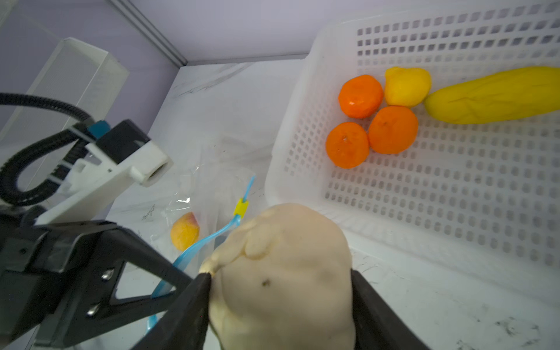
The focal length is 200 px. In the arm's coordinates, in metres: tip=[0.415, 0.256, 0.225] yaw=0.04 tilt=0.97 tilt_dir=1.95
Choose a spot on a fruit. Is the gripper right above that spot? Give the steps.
Fruit: at (360, 96)
Spot straight below the gripper: (274, 281)
Gap right in the picture ≈ 0.063 m
Gap up in the picture ≈ 0.208 m
Picture right, in the arm's axes = (cos(yaw), sin(yaw)) = (cos(0.04), sin(0.04)) = (0.999, 0.040)
Picture up, in the arm's axes = (-sin(yaw), cos(yaw)) = (-0.040, 0.999)
Move = gap right * picture right + gap up * picture up = 0.063 * (0.999, 0.040) + 0.208 * (-0.040, 0.999) = (0.055, 0.210) m
New position = tip + move = (0.415, 0.256) + (0.055, 0.210) = (0.470, 0.466) m
Length of the move = sqrt(0.055^2 + 0.210^2) = 0.217 m
Lined up (within 0.02 m)? 0.217 >= 0.02, so no
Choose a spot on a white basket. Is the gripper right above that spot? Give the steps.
White basket: at (459, 201)
Spot straight below the gripper: (274, 281)
Gap right in the picture ≈ 0.145 m
Gap up in the picture ≈ 0.069 m
Picture right, in the arm's axes = (cos(yaw), sin(yaw)) = (cos(0.04), sin(0.04)) = (0.999, 0.040)
Picture up, in the arm's axes = (-sin(yaw), cos(yaw)) = (-0.040, 0.999)
Move = gap right * picture right + gap up * picture up = 0.145 * (0.999, 0.040) + 0.069 * (-0.040, 0.999) = (0.142, 0.075) m
New position = tip + move = (0.415, 0.256) + (0.142, 0.075) = (0.557, 0.331) m
Length of the move = sqrt(0.142^2 + 0.075^2) = 0.161 m
Lined up (within 0.02 m)? 0.161 >= 0.02, so no
